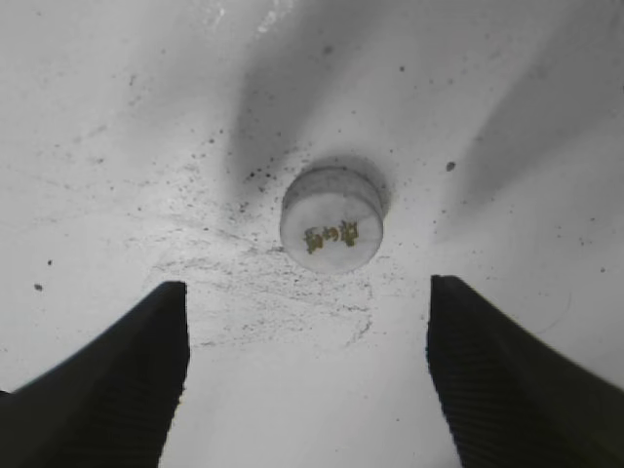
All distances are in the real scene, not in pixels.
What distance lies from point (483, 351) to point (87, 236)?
0.398 feet

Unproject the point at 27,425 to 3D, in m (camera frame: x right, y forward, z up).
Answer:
(-0.038, 0.064, -0.028)

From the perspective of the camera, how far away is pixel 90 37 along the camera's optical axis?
11.7 centimetres

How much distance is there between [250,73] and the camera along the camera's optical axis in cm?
11.9

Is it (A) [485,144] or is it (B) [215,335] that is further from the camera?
(B) [215,335]

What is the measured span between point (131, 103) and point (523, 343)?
0.11 metres

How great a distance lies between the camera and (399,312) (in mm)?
158

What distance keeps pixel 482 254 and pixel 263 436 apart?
0.12 m

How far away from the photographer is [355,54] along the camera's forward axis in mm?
114

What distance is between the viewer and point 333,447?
202mm

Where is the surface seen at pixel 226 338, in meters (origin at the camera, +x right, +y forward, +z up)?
(-0.031, 0.171, -0.044)

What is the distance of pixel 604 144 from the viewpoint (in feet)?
0.40

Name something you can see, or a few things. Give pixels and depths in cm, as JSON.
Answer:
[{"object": "cap", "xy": [331, 218], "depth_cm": 12.7}]

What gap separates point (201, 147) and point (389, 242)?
6.1 cm

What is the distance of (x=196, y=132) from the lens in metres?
0.13

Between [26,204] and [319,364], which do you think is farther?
[319,364]

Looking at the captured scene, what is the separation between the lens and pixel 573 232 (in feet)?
0.45

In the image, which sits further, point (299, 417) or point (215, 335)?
point (299, 417)
